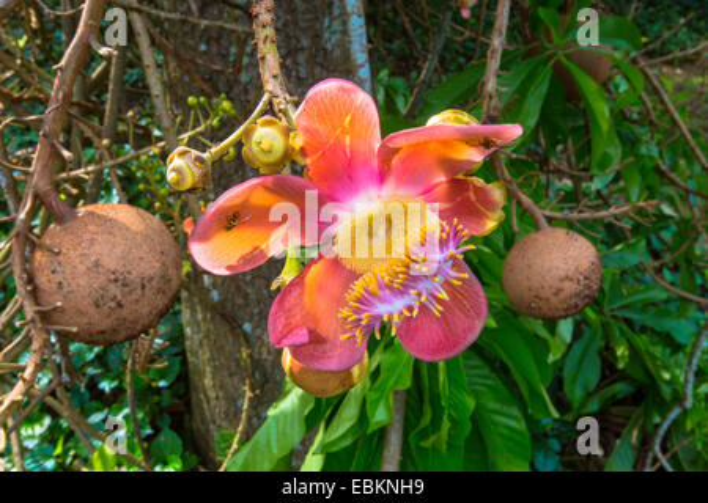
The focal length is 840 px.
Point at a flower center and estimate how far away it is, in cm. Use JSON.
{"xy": [405, 285], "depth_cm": 29.4}
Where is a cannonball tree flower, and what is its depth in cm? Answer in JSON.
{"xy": [365, 198], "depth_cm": 31.1}
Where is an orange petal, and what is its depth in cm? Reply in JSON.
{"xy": [438, 153], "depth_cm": 29.6}
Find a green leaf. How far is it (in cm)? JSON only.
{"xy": [497, 417], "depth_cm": 50.9}
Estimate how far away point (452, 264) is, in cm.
30.3
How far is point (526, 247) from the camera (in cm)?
39.7
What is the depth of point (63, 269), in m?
0.298
